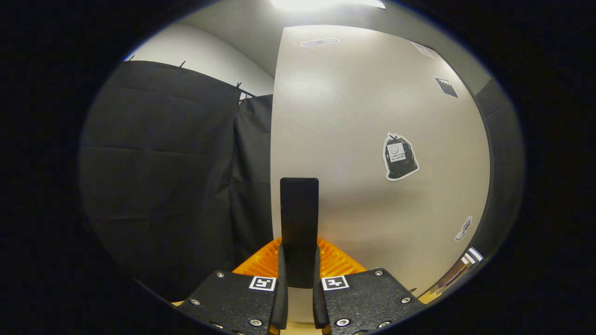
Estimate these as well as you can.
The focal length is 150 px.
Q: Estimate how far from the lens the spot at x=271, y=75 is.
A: Seen from the camera, the spot at x=271, y=75 lies at a depth of 212.8 cm.
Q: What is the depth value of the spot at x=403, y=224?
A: The depth of the spot at x=403, y=224 is 13.0 cm.
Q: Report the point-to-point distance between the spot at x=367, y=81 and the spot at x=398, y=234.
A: The direct distance between the spot at x=367, y=81 and the spot at x=398, y=234 works out to 21.9 cm.
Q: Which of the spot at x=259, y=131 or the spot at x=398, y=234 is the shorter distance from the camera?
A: Of the spot at x=259, y=131 and the spot at x=398, y=234, the lower depth value goes to the spot at x=398, y=234.
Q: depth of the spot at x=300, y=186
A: In this image, the depth of the spot at x=300, y=186 is roughly 12.1 cm.
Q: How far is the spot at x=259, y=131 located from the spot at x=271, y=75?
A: distance from the spot at x=259, y=131 to the spot at x=271, y=75 is roughly 195.5 cm
